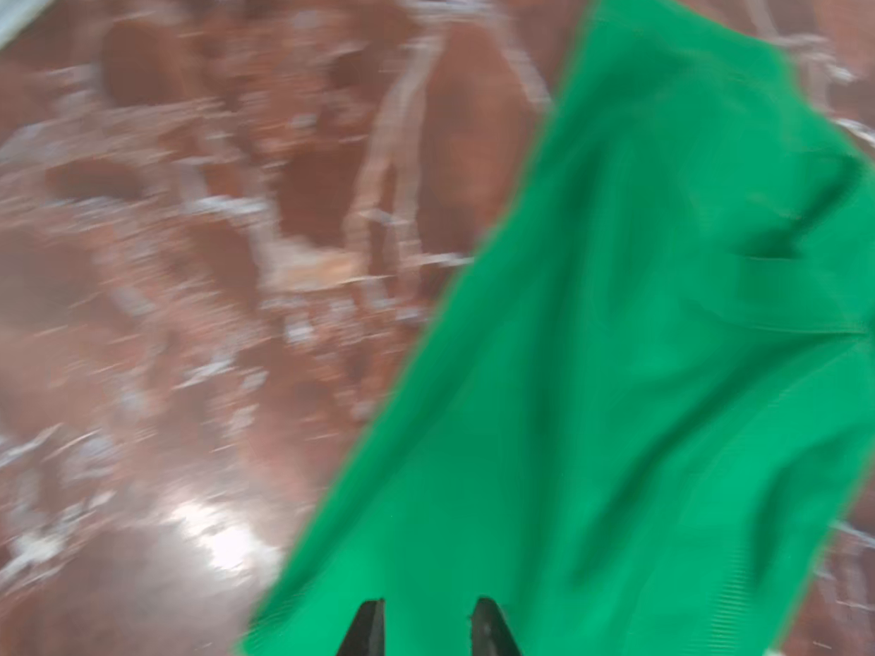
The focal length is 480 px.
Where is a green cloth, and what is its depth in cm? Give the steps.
Location: (713, 300)
Edge pixels: (431, 330), (820, 543)
Apparent span = √((820 - 431)² + (543 - 330)²) = 443 px
True span ≈ 17.4 cm
Distance from the camera = focal length × true span / apparent span = 480 × 17.4 / 443 = 18.9 cm
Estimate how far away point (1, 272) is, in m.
0.17
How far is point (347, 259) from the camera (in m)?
0.18
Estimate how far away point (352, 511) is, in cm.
17.7
